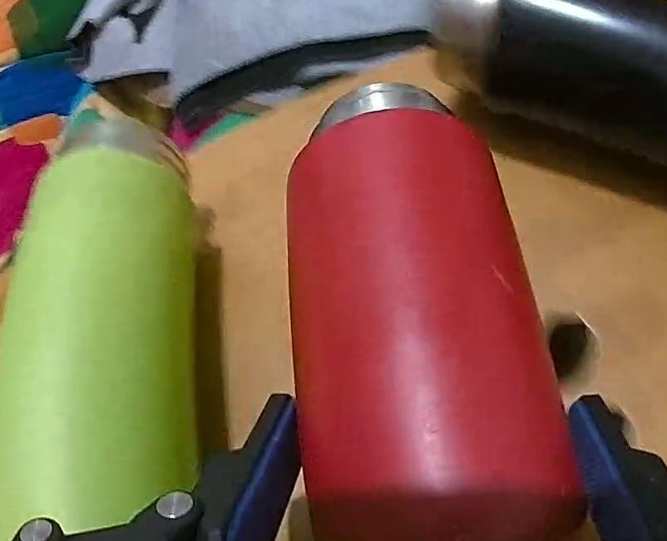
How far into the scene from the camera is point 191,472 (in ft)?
0.415

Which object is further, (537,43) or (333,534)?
(537,43)

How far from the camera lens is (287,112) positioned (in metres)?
0.222

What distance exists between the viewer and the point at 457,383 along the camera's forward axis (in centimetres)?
9.0

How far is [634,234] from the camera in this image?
15.7cm

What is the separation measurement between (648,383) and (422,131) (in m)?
0.103

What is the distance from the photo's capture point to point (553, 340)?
147mm

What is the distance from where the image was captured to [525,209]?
171mm

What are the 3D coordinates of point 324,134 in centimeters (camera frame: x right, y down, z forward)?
(-0.3, -3.5, 13.0)

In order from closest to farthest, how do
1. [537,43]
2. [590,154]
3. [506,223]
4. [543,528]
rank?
[543,528] < [506,223] < [537,43] < [590,154]

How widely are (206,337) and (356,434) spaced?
96mm

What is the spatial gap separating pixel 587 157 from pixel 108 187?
170 mm

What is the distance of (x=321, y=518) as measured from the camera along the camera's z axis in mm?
93

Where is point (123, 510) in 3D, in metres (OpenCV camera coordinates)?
(-0.051, 0.054, 0.102)

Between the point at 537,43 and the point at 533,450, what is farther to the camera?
the point at 537,43

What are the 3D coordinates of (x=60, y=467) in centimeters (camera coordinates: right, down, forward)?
(-6.8, 4.5, 10.3)

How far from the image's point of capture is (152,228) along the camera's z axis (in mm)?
145

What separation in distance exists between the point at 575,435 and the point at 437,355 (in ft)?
0.118

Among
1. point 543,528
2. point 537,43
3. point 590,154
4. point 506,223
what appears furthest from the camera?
point 590,154

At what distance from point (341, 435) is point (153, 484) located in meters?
0.053

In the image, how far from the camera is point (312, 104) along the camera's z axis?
0.725 ft

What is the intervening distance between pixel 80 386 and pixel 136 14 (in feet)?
1.185
